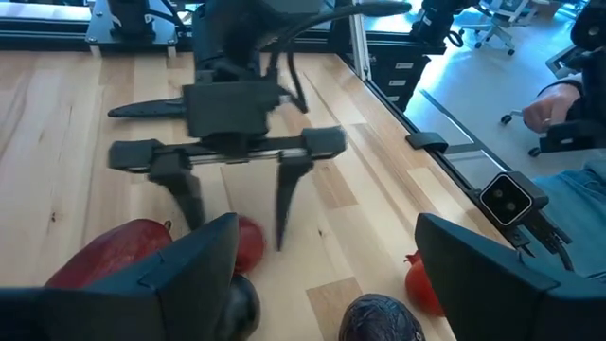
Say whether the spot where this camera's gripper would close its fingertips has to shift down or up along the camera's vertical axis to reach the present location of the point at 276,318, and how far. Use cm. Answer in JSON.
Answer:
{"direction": "down", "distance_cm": 9.2}

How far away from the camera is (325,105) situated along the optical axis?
0.47 metres

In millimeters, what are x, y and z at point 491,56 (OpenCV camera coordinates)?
(2151, -1348, 3500)

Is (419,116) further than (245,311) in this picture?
Yes

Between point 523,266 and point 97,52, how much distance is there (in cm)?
56.9

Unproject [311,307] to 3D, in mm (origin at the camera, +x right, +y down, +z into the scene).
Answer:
(6, 107, 245)

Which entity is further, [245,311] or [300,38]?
[300,38]

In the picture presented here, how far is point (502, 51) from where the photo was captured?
3.67 meters

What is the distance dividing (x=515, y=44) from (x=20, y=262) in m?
4.98

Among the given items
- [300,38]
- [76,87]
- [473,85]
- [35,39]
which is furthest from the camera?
[473,85]

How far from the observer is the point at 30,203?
26.9 centimetres

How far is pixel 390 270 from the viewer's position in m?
0.28

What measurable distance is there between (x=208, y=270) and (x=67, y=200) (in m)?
0.28

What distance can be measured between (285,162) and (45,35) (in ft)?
1.54

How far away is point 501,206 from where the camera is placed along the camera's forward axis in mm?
331

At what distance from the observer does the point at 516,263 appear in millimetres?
68

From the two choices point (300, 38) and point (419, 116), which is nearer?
point (300, 38)

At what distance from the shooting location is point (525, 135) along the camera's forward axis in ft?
7.52

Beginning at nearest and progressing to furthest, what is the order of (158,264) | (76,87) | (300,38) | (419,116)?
(158,264)
(76,87)
(300,38)
(419,116)

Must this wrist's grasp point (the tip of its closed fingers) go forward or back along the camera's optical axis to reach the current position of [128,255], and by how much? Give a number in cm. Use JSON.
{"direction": "forward", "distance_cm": 8.4}

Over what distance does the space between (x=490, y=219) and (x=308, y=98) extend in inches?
11.71

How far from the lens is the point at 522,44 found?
3.95m

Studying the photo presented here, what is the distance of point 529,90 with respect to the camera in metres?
2.95

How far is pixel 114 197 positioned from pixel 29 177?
83mm

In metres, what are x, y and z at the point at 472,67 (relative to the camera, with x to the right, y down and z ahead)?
(1.722, -1.084, 3.123)

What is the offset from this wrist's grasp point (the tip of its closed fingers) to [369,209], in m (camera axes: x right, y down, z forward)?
(0.060, 0.020, 0.222)

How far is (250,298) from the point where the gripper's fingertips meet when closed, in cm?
12.0
